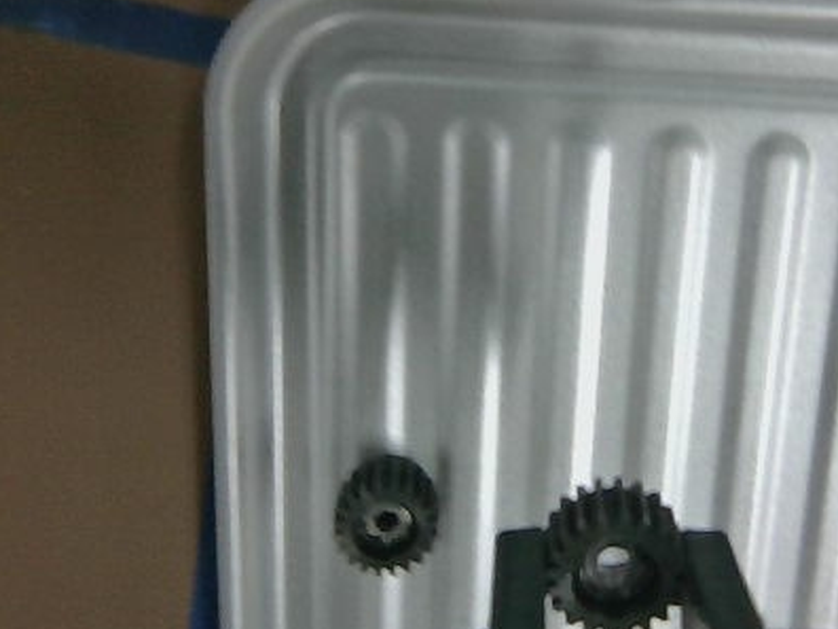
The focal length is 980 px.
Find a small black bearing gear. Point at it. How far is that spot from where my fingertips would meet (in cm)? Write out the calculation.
Where the fingertips would meet: at (612, 591), depth ≈ 16.0 cm
Small black bearing gear: at (388, 513), depth ≈ 20.4 cm
Forward = object depth − fingertip depth = 20.4 − 16.0 = 4.4 cm
Right of the fingertips ≈ -4.3 cm
Down from the fingertips ≈ 0.0 cm
Distance = √(forward² + right² + down²) = √(4.4² + (-4.3)² + 0.0²) = 6.2 cm
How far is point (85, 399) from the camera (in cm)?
20.8
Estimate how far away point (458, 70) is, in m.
0.190
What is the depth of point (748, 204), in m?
0.196
